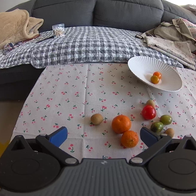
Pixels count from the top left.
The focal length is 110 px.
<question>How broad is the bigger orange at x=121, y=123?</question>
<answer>roughly 4.3 centimeters</answer>
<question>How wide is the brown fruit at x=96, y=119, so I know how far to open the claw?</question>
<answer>roughly 2.9 centimeters</answer>
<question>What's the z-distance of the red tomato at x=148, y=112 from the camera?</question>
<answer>roughly 25.8 centimeters</answer>
